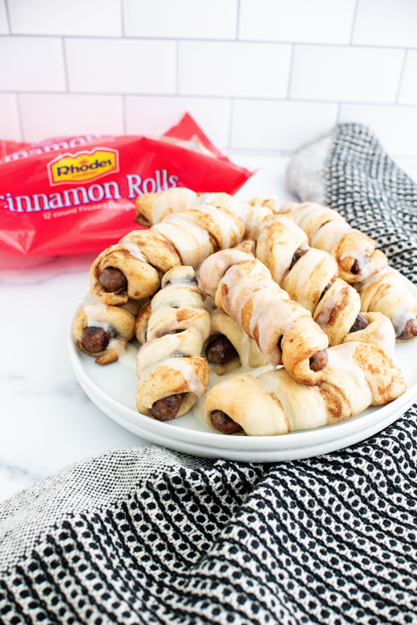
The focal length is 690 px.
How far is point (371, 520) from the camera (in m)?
0.395
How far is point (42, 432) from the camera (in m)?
0.450
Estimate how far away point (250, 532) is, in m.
0.373
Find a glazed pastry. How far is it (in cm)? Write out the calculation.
Location: (292, 397)
Endpoints: (206, 418), (401, 371)
Span in the image = √((401 - 206)² + (418 - 371)²) = 201 px
True span ≈ 12.0 cm
Depth = focal length · true span / span in the image = 690 · 12.0 / 201 = 41.2 cm
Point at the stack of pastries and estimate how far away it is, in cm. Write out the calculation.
Location: (248, 312)
Endpoints: (91, 285), (413, 337)
Span in the image = √((413 - 91)² + (337 - 285)²) = 326 px
True span ≈ 22.0 cm
Depth = focal length · true span / span in the image = 690 · 22.0 / 326 = 46.6 cm
